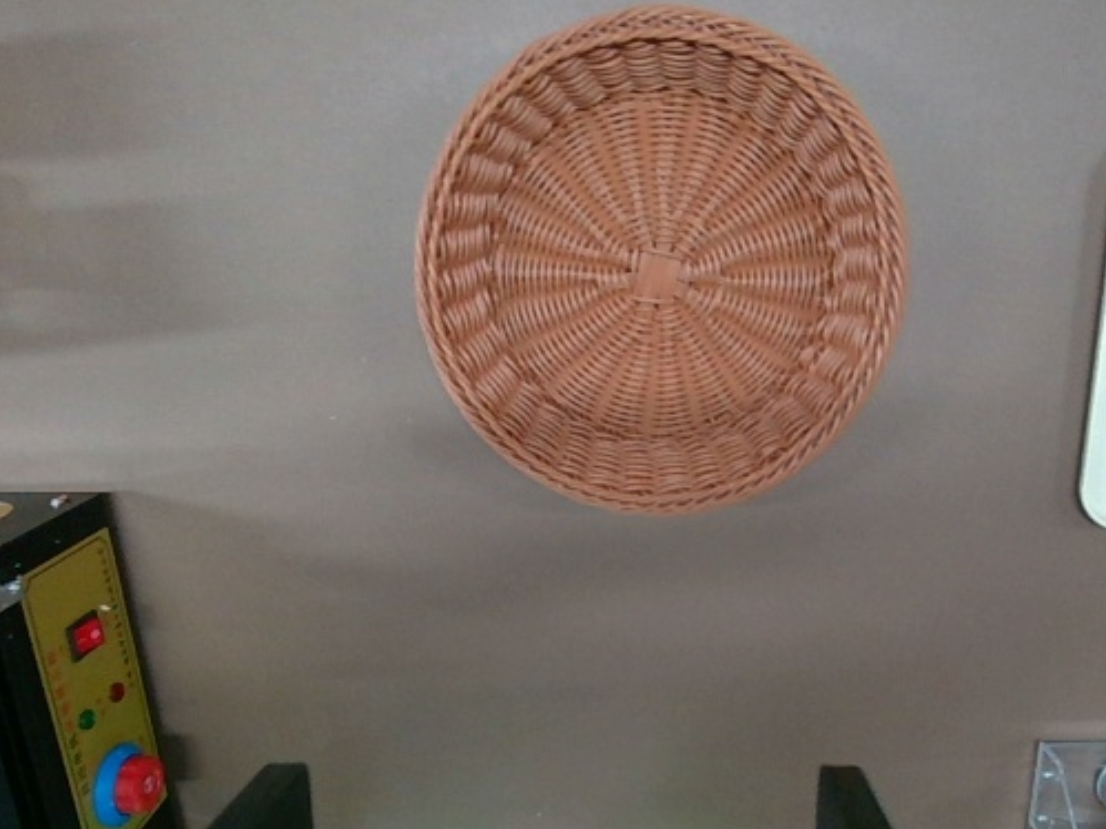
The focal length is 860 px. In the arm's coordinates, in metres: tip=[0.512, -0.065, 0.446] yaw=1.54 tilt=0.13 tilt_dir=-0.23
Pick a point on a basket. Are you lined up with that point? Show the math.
Basket: at (661, 231)
Where the gripper would land: (628, 395)
Offset right in the image ≈ 0.023 m
Offset up in the image ≈ 0.105 m
Image right, in the arm's axes = (cos(yaw), sin(yaw)) = (cos(1.54), sin(1.54)) = (0.031, 1.000)
Image up, in the arm's axes = (-sin(yaw), cos(yaw)) = (-1.000, 0.031)
Move = offset right · image right + offset up · image up = 0.023 · (0.031, 1.000) + 0.105 · (-1.000, 0.031) = (-0.104, 0.026) m
Target = tip + move = (0.512, -0.065) + (-0.104, 0.026) = (0.408, -0.039) m
Distance to move = √((-0.104)² + 0.026²) = 0.107 m
Lined up (within 0.02 m)? 0.107 ≥ 0.02, so no
